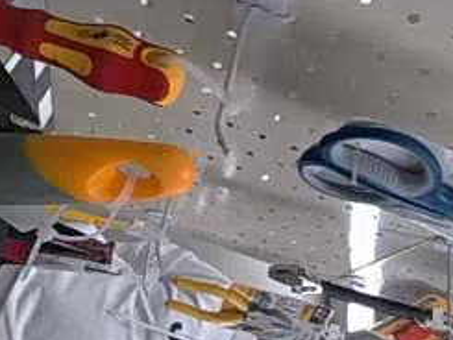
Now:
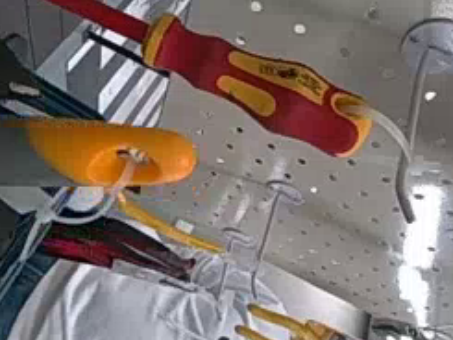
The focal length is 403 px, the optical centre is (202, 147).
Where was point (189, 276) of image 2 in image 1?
[110, 258]
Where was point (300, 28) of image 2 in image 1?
[145, 0]
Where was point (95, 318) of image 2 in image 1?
[43, 327]
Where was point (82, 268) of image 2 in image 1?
[23, 275]
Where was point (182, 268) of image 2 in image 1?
[102, 252]
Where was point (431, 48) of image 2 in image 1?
[255, 7]
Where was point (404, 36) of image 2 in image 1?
out of view
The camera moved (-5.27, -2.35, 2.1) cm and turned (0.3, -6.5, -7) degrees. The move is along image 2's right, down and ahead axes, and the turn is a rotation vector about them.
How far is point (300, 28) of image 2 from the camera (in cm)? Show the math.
In image 1: (145, 0)
Lens distortion: small
Without the rotation = (145, 0) rotated by (-0.3, 6.5, 7) degrees = (209, 0)
Shift in x = 209 - 300 = -91 px
Pixels from centre = 209 - 202 = 7 px
Depth = (focal length * move right - pixels from centre * move ahead) / shift = (403 * (-5.27) - 7 * 2.1) / (-91) = (-2123.81 - 14.7) / (-91) = -2138.51 / (-91) = 23.5 cm
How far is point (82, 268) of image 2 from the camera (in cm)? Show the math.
In image 1: (23, 275)
Lens distortion: small
Without the rotation = (23, 275) rotated by (-0.3, 6.5, 7) degrees = (61, 253)
Shift in x = 61 - 82 = -21 px
Pixels from centre = 61 - 202 = -141 px
Depth = (focal length * move right - pixels from centre * move ahead) / shift = (403 * (-5.27) - (-141) * 2.1) / (-21) = (-2123.81 - (-296.1)) / (-21) = -1827.71 / (-21) = 87.0 cm
